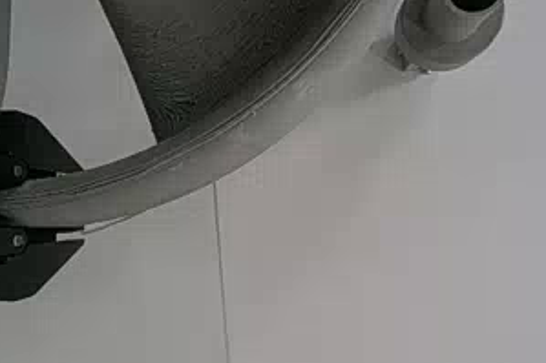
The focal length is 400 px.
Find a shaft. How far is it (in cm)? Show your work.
Pixel: (451, 26)
Opposite edges: (395, 28), (499, 28)
Apparent size = 499 − 395 = 104 px
True size ≈ 6.8 cm
Distance from the camera = focal length × true size ÷ apparent size = 400 × 6.8 ÷ 104 = 26.2 cm
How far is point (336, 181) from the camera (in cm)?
37.1
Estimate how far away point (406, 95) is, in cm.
35.5
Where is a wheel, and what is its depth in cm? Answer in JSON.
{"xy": [174, 170], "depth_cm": 10.8}
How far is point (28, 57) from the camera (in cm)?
42.0
